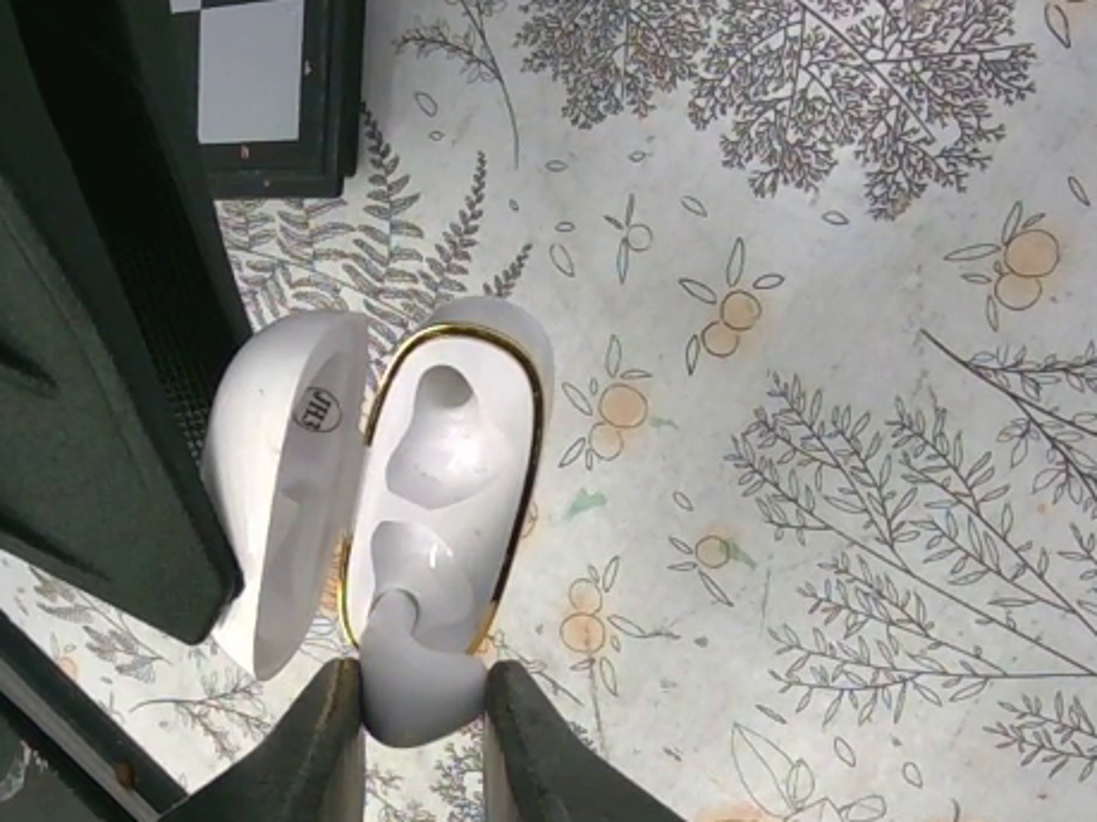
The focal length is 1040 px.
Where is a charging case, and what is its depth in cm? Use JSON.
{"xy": [395, 495], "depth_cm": 13.8}
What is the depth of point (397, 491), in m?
0.137
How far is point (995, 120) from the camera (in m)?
0.214
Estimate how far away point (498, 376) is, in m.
0.128
